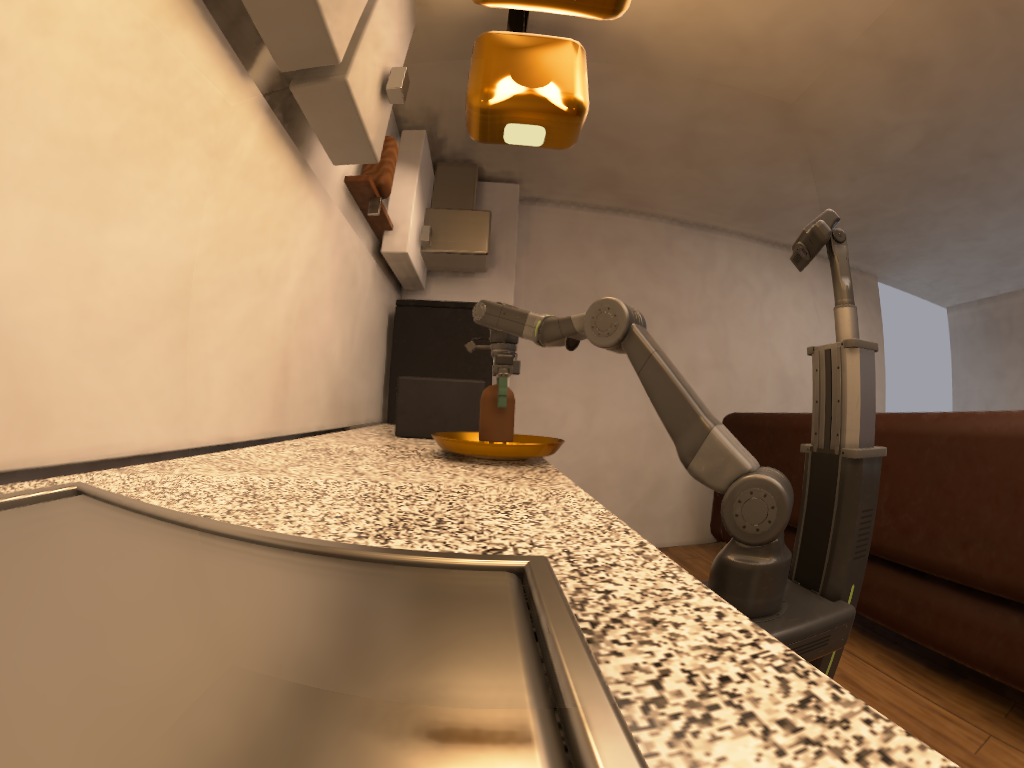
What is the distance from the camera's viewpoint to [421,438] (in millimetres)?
1438

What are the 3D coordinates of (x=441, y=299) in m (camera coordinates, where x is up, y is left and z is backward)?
(0.543, 0.453, -2.600)

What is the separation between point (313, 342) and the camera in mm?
1270

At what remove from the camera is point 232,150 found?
25.44 inches

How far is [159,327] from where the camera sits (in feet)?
1.743

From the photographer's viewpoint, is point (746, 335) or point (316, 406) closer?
point (316, 406)

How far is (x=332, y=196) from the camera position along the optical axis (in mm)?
1334

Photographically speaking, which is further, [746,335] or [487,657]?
[746,335]

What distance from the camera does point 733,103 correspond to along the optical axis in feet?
5.209

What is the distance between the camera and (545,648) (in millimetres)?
167

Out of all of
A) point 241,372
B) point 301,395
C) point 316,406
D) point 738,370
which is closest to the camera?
point 241,372

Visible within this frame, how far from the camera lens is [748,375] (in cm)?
305.5

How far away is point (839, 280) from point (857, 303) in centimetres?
400.3

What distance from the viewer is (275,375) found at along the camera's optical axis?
101.2 centimetres

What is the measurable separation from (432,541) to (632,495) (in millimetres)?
2831

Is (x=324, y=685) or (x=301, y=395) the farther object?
(x=301, y=395)

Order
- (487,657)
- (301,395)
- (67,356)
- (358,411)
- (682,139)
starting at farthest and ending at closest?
(682,139), (358,411), (301,395), (67,356), (487,657)

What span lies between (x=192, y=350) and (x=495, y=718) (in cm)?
82.7

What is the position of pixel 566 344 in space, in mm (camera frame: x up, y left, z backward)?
(82, -113, -849)

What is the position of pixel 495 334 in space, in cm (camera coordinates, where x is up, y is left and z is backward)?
(12.8, 4.3, -106.4)

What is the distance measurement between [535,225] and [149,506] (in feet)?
10.071

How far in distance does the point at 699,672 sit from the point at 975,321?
22.399 feet

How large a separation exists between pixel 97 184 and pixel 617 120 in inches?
90.96
